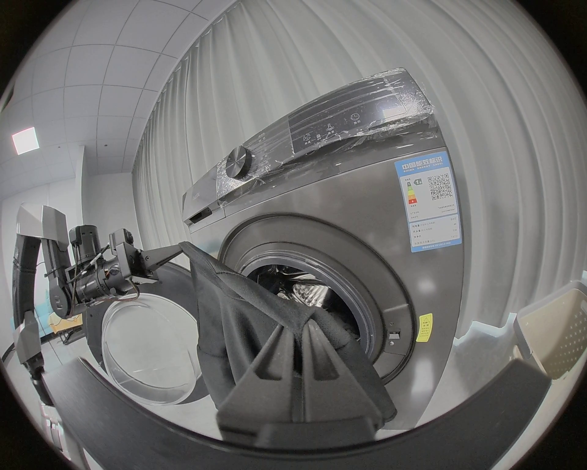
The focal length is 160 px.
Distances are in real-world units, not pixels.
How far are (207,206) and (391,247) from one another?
356mm

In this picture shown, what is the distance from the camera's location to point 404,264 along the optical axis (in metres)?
0.172

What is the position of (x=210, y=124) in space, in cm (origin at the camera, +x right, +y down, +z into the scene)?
(-55.0, -73.3, 84.5)

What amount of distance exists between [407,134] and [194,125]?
1.382 metres

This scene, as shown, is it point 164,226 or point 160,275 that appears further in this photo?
point 164,226

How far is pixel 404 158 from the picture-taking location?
0.147 metres

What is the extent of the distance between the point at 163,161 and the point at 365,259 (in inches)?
80.30

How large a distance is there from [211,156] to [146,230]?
2.419 metres

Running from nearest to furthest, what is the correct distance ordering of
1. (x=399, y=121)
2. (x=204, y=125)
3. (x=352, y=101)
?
(x=399, y=121) → (x=352, y=101) → (x=204, y=125)

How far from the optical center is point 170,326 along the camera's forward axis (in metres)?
0.285

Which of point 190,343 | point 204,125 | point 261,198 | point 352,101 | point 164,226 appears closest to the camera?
point 352,101

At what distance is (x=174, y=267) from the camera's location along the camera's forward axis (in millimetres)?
326

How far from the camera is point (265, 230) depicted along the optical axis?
27.8 cm

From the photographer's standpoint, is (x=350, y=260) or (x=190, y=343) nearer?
(x=350, y=260)

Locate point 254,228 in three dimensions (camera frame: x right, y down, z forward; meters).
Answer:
(-0.073, -0.011, 0.290)

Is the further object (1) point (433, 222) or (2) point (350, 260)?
(2) point (350, 260)

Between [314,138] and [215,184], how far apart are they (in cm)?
22.6

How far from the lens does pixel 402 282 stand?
0.584ft

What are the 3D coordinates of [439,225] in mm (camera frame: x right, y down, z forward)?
(168, -11, 142)

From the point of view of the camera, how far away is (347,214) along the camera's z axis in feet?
0.642

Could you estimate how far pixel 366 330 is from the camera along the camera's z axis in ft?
0.715

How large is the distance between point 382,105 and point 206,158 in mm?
1089

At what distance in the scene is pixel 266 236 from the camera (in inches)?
11.08
